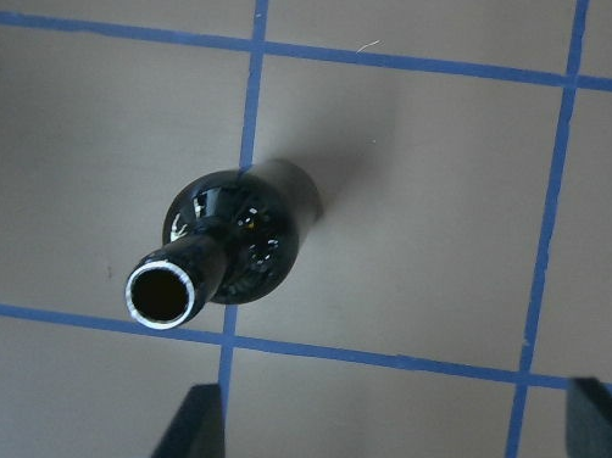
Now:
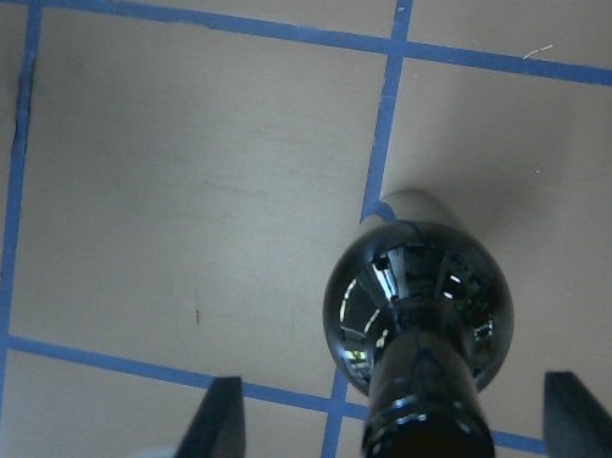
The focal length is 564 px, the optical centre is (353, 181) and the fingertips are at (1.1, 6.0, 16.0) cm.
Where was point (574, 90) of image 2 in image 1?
[399, 76]
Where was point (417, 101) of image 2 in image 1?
[276, 89]
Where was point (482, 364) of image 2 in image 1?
[269, 266]
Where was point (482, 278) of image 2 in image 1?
[274, 213]
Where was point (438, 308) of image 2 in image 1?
[230, 227]
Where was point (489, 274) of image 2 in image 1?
[279, 206]
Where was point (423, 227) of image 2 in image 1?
[243, 177]
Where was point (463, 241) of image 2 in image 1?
[266, 187]
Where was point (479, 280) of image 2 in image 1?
[271, 214]
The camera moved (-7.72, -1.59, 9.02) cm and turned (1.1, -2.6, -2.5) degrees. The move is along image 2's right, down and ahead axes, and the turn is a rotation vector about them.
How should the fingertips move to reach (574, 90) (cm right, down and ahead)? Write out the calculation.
Match in image 1: (399, 76)
Lens distortion: small
Corrected for the turn = (399, 76) rotated by (-1.1, 2.6, 2.5) degrees = (429, 89)
Parallax in x = 429 − 574 = -145 px
Pixels from centre = 429 − 353 = 76 px
Depth = (focal length × move right − pixels from centre × move ahead) ÷ parallax = (564 × (-7.72) − 76 × 9.02) ÷ (-145) = (-4354.08 − 685.52) ÷ (-145) = -5039.6 ÷ (-145) = 34.8 cm
Right of the camera = (x − centre x) × depth ÷ focal length = (574 − 353) × 34.8 ÷ 564 = 13.6 cm
Down from the camera = (y − centre y) × depth ÷ focal length = (90 − 181) × 34.8 ÷ 564 = -5.6 cm
From the fingertips = (right, down, depth) − fingertips = (13.6, -5.6, 34.8) − (1.1, 6.0, 16.0) = (12.5, -11.6, 18.8) cm
If I closed now, would that point be between the fingertips? no
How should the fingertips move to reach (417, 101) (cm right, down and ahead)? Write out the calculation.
Match in image 1: (276, 89)
Lens distortion: small
Corrected for the turn = (276, 89) rotated by (-1.1, 2.6, 2.5) degrees = (306, 98)
Parallax in x = 306 − 417 = -111 px
Pixels from centre = 306 − 353 = -47 px
Depth = (focal length × move right − pixels from centre × move ahead) ÷ parallax = (564 × (-7.72) − (-47) × 9.02) ÷ (-111) = (-4354.08 − (-423.94)) ÷ (-111) = -3930.14 ÷ (-111) = 35.4 cm
Right of the camera = (x − centre x) × depth ÷ focal length = (417 − 353) × 35.4 ÷ 564 = 4.0 cm
Down from the camera = (y − centre y) × depth ÷ focal length = (101 − 181) × 35.4 ÷ 564 = -5.0 cm
From the fingertips = (right, down, depth) − fingertips = (4.0, -5.0, 35.4) − (1.1, 6.0, 16.0) = (2.9, -11.0, 19.4) cm
If I closed now, would that point be between the fingertips? no
